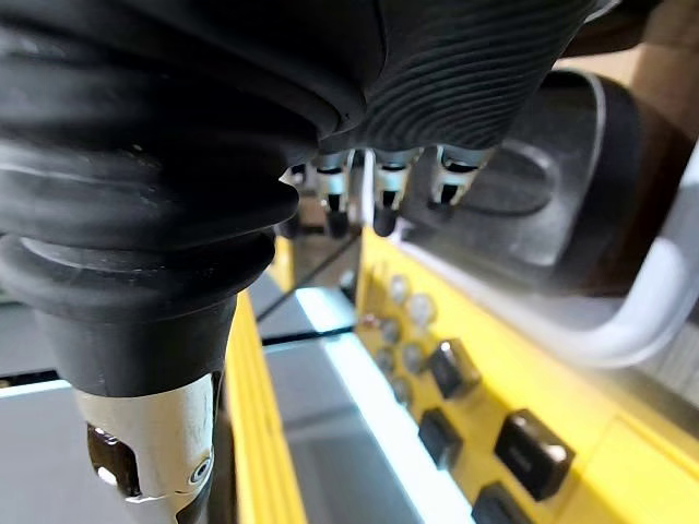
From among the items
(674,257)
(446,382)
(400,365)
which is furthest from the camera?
(400,365)

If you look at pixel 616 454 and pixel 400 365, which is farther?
pixel 400 365

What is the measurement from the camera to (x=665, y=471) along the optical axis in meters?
0.395

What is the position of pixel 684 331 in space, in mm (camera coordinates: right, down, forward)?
(556, 90, 536)

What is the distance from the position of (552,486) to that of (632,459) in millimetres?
139

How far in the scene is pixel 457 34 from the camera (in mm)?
67

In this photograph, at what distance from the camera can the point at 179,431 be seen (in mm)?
74

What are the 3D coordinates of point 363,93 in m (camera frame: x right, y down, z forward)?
(0.004, -0.039, 0.071)

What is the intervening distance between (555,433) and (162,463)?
24.91 inches

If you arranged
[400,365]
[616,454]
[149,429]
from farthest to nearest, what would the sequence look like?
[400,365], [616,454], [149,429]

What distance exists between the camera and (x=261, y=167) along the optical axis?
0.061 metres

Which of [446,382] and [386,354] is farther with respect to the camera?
[386,354]

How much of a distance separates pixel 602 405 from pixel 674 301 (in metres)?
0.375

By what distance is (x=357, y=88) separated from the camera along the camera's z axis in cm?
6.7

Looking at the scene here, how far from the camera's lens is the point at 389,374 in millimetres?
1024

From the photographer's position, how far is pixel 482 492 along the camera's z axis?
0.654m

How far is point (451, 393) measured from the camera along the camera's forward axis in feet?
2.329

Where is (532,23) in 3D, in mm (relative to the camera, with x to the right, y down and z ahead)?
(37, -50, 65)

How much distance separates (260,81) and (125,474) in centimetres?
8.3

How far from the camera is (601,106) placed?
6.85 inches

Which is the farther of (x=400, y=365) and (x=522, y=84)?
(x=400, y=365)

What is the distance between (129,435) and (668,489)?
1.932ft

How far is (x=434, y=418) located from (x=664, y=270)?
0.718m
